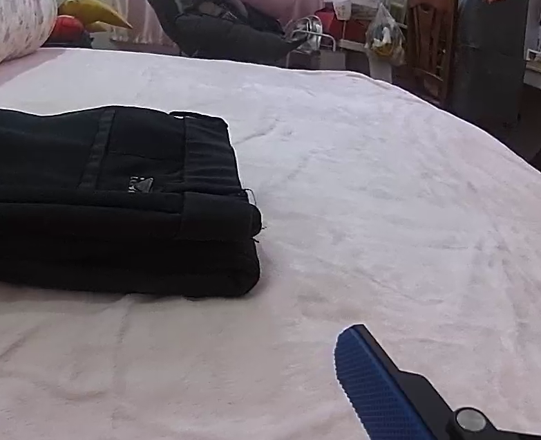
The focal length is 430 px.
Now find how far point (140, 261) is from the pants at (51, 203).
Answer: Around 6.1 cm.
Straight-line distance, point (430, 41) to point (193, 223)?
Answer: approx 200.5 cm
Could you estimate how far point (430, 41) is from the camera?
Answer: Approximately 184.8 cm.
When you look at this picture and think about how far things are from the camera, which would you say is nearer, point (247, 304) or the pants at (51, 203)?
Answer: The pants at (51, 203) is nearer.
